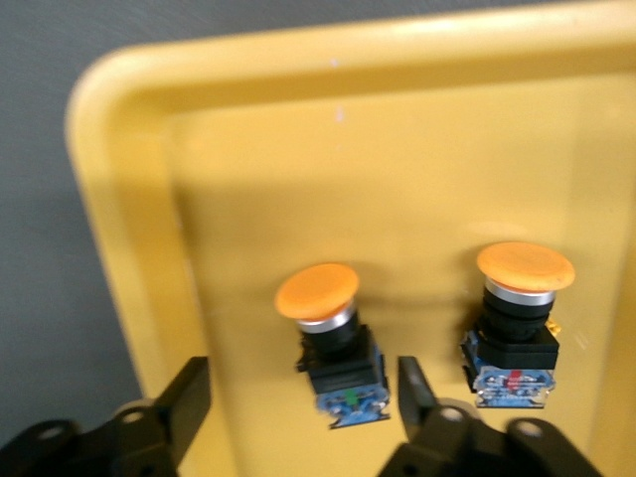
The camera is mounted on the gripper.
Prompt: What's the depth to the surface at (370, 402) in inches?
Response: 7.5 inches.

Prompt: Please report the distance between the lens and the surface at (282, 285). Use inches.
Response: 7.4 inches.

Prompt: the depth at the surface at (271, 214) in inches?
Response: 7.5 inches.

